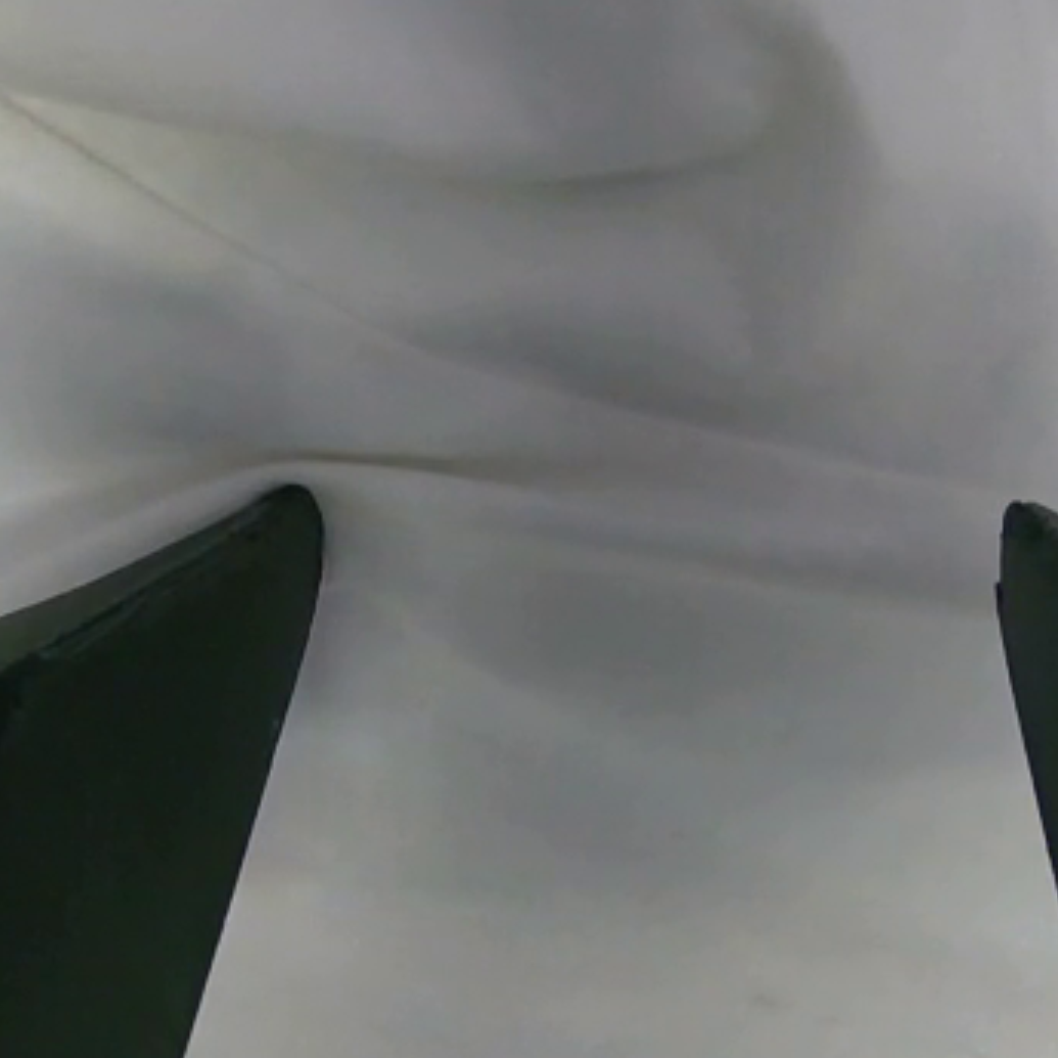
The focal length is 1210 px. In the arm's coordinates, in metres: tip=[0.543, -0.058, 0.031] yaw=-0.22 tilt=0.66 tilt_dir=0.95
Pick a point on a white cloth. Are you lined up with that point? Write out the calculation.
White cloth: pixel (679, 121)
Spot straight below the gripper: (618, 476)
Gap right in the picture: about 0.008 m
Gap up in the picture: about 0.048 m
Picture right, in the arm's axes = (cos(yaw), sin(yaw)) = (cos(-0.22), sin(-0.22)) = (0.976, -0.218)
Picture up, in the arm's axes = (-sin(yaw), cos(yaw)) = (0.218, 0.976)
Move = gap right * picture right + gap up * picture up = 0.008 * (0.976, -0.218) + 0.048 * (0.218, 0.976) = (0.018, 0.045) m
Target = tip + move = (0.543, -0.058) + (0.018, 0.045) = (0.561, -0.013) m
Length of the move = sqrt(0.018^2 + 0.045^2) = 0.048 m
Lined up (within 0.02 m)? 0.048 >= 0.02, so no
